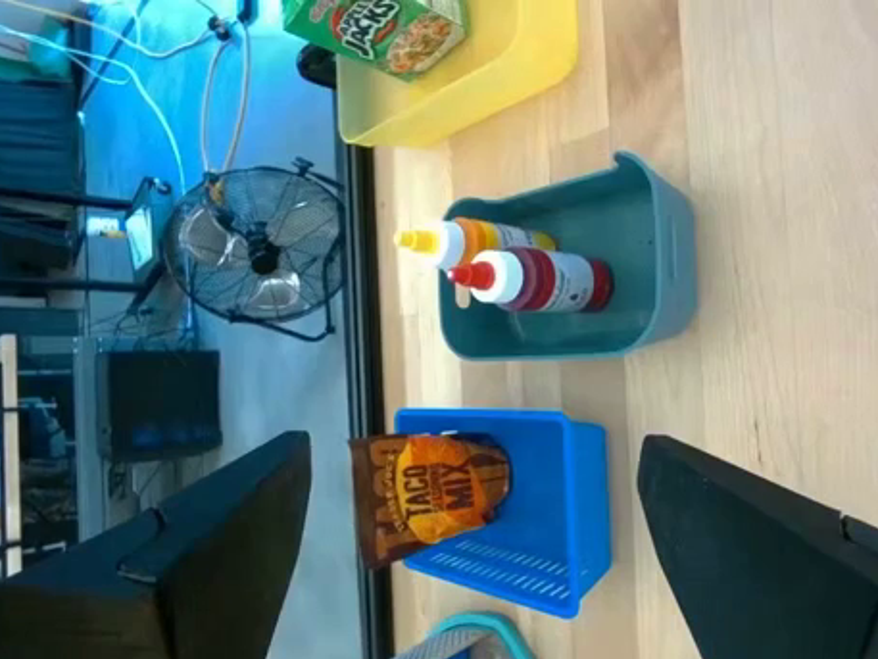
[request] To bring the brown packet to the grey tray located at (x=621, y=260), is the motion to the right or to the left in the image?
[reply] right
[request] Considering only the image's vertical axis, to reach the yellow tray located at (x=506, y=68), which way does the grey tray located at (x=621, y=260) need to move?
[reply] up
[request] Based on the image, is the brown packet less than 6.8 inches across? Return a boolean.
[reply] true
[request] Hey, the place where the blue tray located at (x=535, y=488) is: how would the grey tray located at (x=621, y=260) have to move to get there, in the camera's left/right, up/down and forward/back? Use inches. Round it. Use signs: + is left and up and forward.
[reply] [+2, -6, +2]
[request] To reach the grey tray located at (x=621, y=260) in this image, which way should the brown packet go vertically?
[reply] up
